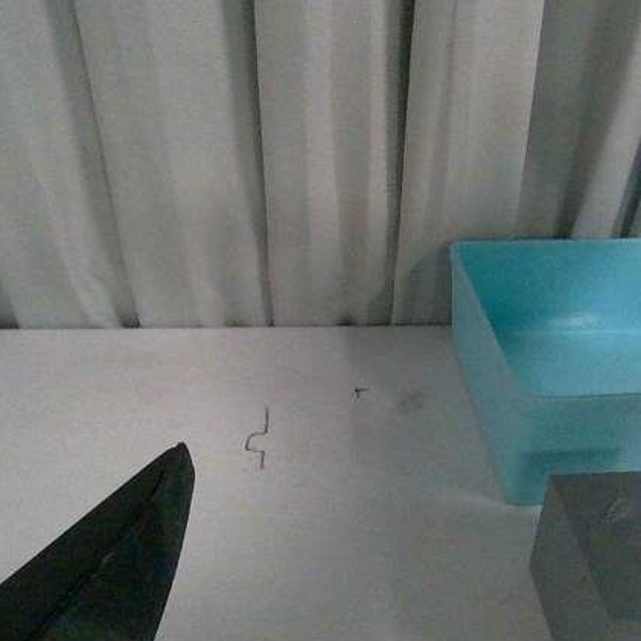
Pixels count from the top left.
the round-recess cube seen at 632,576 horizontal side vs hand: right
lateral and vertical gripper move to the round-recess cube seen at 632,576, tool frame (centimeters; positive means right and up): (11.4, -17.5)
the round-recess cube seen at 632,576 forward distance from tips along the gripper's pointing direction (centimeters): 11.0
